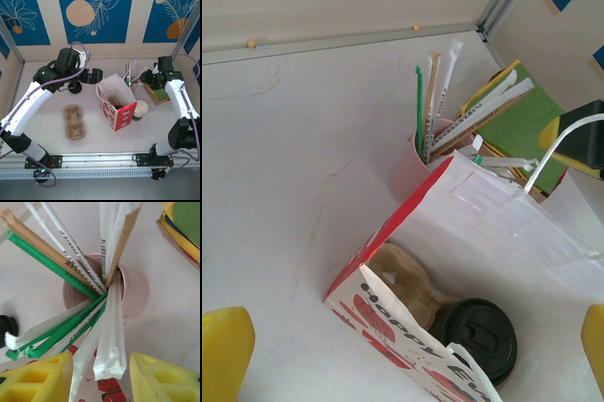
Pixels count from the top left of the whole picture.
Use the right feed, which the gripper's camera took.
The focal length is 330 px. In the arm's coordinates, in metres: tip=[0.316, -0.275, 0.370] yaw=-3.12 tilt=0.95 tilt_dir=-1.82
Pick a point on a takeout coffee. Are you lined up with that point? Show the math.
Takeout coffee: at (476, 335)
Going straight down, the gripper lands at: (312, 352)
Offset right in the picture ≈ 0.150 m
Offset up in the picture ≈ 0.014 m
Picture right, in the arm's axes = (cos(yaw), sin(yaw)) = (cos(-3.12), sin(-3.12)) = (-1.000, -0.022)
Picture up, in the arm's axes = (-sin(yaw), cos(yaw)) = (0.022, -1.000)
Move = offset right × picture right + offset up × picture up = 0.150 × (-1.000, -0.022) + 0.014 × (0.022, -1.000) = (-0.150, -0.017) m
New position = tip + move = (0.316, -0.275) + (-0.150, -0.017) = (0.166, -0.292) m
Length of the move = √((-0.150)² + (-0.017)²) = 0.151 m
Lined up (within 0.02 m)? 0.151 ≥ 0.02, so no
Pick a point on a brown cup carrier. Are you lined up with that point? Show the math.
Brown cup carrier: at (404, 280)
Going straight down, the gripper lands at: (312, 352)
Offset right in the picture ≈ 0.107 m
Offset up in the picture ≈ 0.088 m
Picture right, in the arm's axes = (cos(yaw), sin(yaw)) = (cos(-3.12), sin(-3.12)) = (-1.000, -0.022)
Picture up, in the arm's axes = (-sin(yaw), cos(yaw)) = (0.022, -1.000)
Move = offset right × picture right + offset up × picture up = 0.107 × (-1.000, -0.022) + 0.088 × (0.022, -1.000) = (-0.105, -0.090) m
New position = tip + move = (0.316, -0.275) + (-0.105, -0.090) = (0.211, -0.365) m
Length of the move = √((-0.105)² + (-0.090)²) = 0.138 m
Lined up (within 0.02 m)? 0.138 ≥ 0.02, so no
